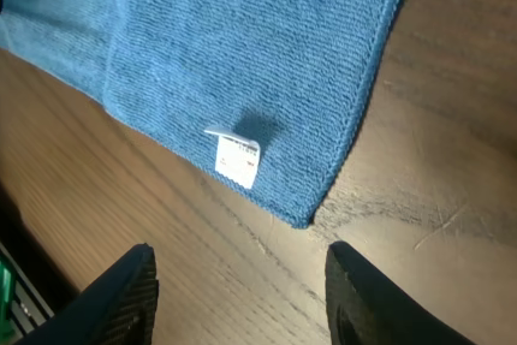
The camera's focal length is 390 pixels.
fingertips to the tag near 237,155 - 3.3 inches.
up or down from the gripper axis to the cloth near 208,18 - Up.
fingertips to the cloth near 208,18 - 4.8 inches.
